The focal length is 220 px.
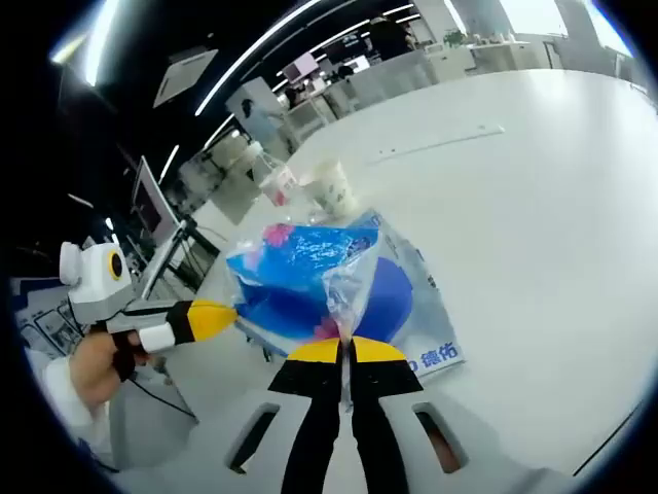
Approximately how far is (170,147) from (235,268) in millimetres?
5598

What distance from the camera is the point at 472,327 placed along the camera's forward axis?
0.149 m

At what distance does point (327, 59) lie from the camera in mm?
2504

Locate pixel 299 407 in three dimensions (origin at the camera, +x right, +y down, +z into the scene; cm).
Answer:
(-1.3, 5.1, 5.1)

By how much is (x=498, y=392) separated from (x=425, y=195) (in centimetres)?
26.0

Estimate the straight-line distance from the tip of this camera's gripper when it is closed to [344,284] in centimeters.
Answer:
3.3

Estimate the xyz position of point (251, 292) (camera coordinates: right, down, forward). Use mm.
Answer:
(-77, 45, 169)

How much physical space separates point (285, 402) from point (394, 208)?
287mm

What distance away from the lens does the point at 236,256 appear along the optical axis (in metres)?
0.190

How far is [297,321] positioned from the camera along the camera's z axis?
14.4 centimetres

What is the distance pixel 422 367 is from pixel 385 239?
15.3cm

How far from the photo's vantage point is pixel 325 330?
131 millimetres

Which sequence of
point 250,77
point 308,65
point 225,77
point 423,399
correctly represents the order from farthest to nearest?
point 250,77, point 225,77, point 308,65, point 423,399

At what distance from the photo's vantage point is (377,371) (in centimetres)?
7.6

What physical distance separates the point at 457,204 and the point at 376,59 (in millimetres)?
3429

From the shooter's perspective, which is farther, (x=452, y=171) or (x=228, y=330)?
(x=228, y=330)

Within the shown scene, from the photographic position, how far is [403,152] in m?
0.402

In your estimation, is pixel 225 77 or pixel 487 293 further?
pixel 225 77

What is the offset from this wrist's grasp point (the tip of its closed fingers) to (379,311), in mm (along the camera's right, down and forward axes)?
(24, 12, 69)

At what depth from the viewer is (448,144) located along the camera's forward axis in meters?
0.341

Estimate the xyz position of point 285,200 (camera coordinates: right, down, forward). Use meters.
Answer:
(-0.094, -0.066, 0.348)

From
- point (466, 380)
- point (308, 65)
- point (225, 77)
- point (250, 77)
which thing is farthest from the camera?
point (250, 77)

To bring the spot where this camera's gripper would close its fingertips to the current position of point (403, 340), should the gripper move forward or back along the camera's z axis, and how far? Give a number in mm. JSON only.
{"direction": "forward", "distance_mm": 42}

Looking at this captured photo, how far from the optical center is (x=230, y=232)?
193.0cm

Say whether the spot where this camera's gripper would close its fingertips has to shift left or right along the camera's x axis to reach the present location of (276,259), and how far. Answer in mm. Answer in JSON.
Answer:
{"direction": "left", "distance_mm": 66}

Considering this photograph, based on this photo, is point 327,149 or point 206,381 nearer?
point 206,381

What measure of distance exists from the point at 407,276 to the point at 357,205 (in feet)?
0.600
